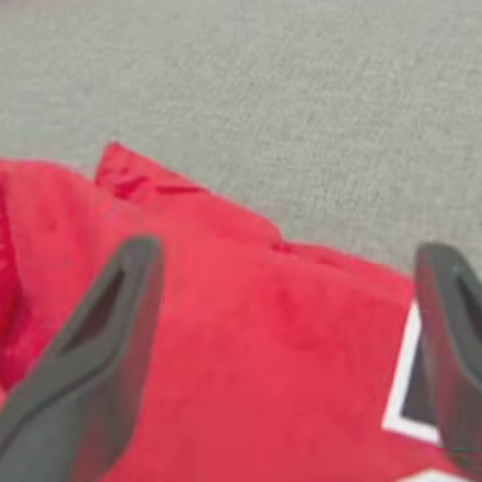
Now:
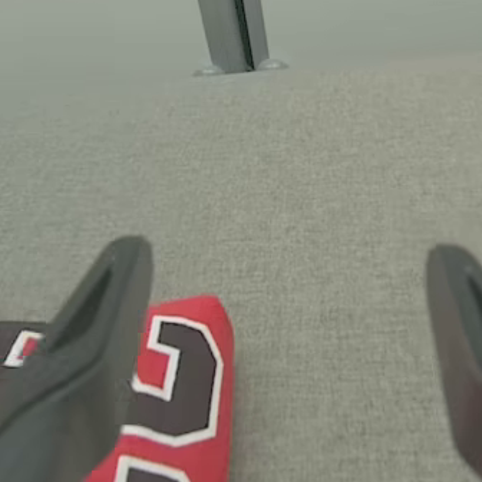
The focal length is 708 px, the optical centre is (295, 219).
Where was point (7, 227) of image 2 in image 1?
[377, 118]
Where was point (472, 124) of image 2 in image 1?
out of view
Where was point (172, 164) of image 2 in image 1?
out of view
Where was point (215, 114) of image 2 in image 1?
out of view
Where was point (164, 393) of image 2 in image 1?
out of view
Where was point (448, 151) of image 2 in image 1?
out of view
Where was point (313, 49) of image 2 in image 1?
out of view
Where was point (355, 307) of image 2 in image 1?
out of view
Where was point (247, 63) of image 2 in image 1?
out of view
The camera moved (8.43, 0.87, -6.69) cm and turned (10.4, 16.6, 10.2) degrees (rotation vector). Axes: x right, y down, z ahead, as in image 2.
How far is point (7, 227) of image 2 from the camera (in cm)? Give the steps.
Match in image 1: (377, 118)
Lens distortion: small
Corrected for the turn = (377, 118) rotated by (-10.4, -16.6, -10.2) degrees = (163, 253)
Shift in x = 163 − 7 = 156 px
Pixels from centre = 163 − 295 = -132 px
Depth = (focal length × move right − pixels from centre × move ahead) / shift = (708 × 8.43 − (-132) × (-6.69)) / 156 = (5968.44 − 883.08) / 156 = 5085.36 / 156 = 32.6 cm
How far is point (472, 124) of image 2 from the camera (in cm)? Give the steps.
Match in image 1: out of view, so can't triangulate
Depth ≈ 35.1 cm
